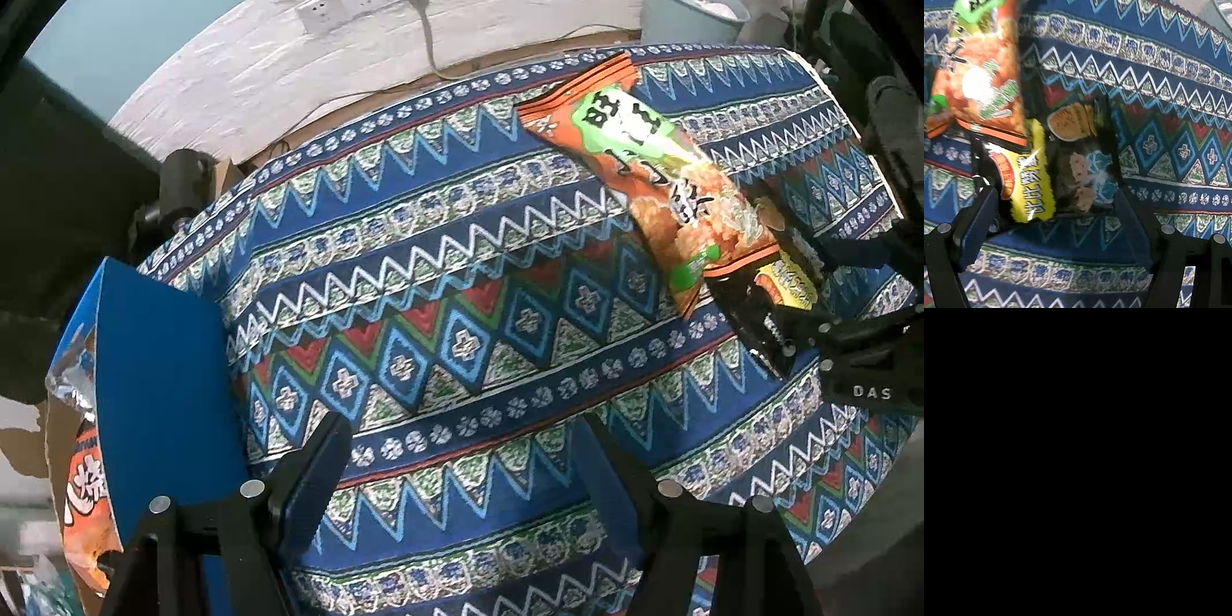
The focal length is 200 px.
Question: Quick one: point 1132,206 nearer the lens than point 1218,77? Answer yes or no.
Answer: yes

Question: What's the distance to point 941,156 from the camera position? Use cm. Leave out the unit.
Answer: 13.1

Question: How much distance separates the camera from the patterned tablecloth located at 1174,99? Use cm. Leave out the unit.
Answer: 16.3

Question: Between point 1086,149 and point 1129,12, how much farther out is the latter? Use cm. Leave out the unit.
Answer: 2.7

Question: Is point 1176,72 nearer than 11 cm to the camera or not? Answer yes or no.
Answer: no

Question: Let me know the depth of point 1071,98. Use cm. Leave out the unit.
Answer: 15.1

